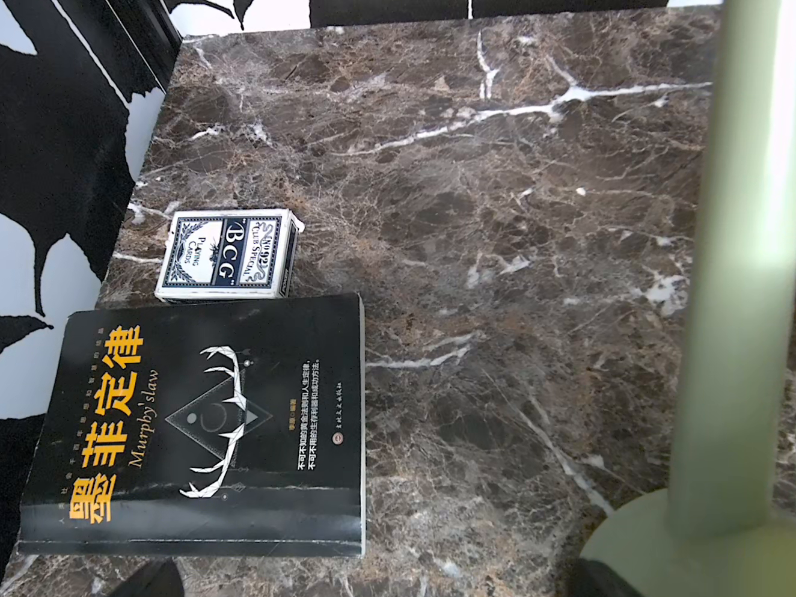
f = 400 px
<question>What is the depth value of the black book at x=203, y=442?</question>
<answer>Roughly 24.7 centimeters.</answer>
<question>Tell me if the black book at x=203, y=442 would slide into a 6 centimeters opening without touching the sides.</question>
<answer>No.</answer>
